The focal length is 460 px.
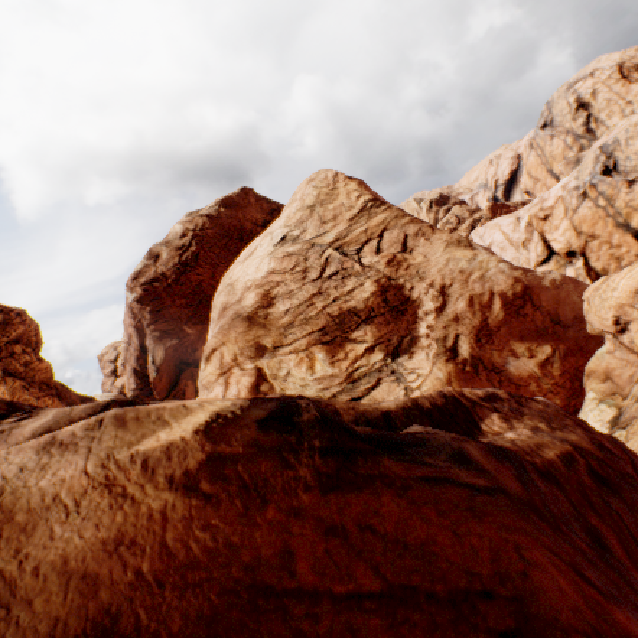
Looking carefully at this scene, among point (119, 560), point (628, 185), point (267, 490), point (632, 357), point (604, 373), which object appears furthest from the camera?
point (628, 185)

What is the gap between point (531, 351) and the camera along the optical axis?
28299 mm

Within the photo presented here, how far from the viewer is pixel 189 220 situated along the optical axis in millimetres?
56483

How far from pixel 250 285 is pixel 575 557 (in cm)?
3024

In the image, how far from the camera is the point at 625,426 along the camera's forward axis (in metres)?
19.4

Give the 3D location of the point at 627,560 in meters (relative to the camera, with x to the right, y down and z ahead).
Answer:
(4.14, 3.19, 6.37)

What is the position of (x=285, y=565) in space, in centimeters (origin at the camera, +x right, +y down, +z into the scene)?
(-24, 183, 377)

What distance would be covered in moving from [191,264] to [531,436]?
4918 centimetres

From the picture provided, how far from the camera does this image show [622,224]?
42.1 meters

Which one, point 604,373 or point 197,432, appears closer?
point 197,432

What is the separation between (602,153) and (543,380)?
98.0 feet

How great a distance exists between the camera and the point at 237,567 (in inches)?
147

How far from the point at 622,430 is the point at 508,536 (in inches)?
743

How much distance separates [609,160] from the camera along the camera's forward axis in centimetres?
4294

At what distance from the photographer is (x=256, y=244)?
40332mm

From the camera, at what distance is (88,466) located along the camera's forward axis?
14.0 feet

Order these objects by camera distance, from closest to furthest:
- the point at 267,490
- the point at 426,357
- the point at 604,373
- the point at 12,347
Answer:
the point at 267,490 < the point at 604,373 < the point at 426,357 < the point at 12,347

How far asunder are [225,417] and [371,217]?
33807 millimetres

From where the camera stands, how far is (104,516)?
395cm

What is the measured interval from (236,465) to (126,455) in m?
0.97

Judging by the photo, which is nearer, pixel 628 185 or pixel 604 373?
pixel 604 373

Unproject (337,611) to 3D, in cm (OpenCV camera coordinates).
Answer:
(15, 212, 369)

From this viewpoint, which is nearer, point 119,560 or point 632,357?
point 119,560
